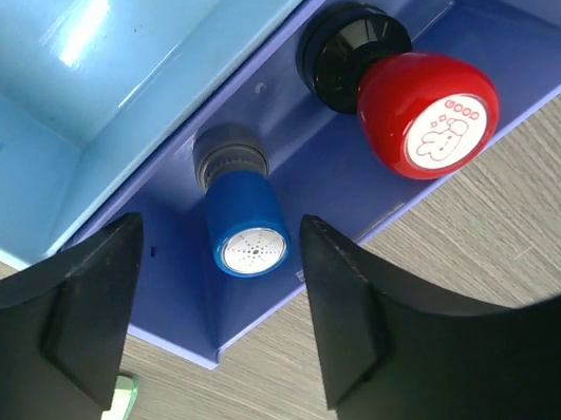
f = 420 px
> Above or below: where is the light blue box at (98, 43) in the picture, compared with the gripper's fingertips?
above
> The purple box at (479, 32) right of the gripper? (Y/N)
Y
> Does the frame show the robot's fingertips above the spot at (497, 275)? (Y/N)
Y
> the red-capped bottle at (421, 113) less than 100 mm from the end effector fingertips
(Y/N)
Y
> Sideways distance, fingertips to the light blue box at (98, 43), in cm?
left 4.9 cm
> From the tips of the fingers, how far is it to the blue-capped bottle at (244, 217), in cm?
~1.4 cm
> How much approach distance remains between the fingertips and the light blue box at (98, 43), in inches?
~2.4 in
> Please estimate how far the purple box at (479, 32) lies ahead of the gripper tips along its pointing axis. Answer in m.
~0.051 m
